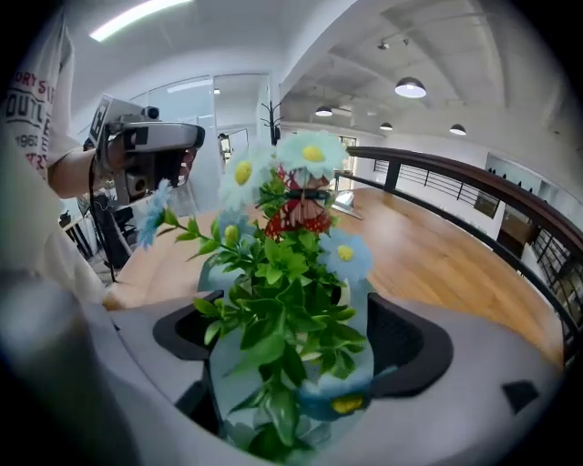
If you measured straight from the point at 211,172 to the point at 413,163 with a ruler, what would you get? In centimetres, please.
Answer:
262.6 centimetres
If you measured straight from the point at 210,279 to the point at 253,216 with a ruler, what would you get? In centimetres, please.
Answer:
23.1 centimetres
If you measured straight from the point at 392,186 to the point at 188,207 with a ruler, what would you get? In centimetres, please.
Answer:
290.5 centimetres
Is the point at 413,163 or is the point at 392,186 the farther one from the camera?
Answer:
The point at 392,186
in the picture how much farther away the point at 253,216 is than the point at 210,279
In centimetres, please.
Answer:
19.3 centimetres
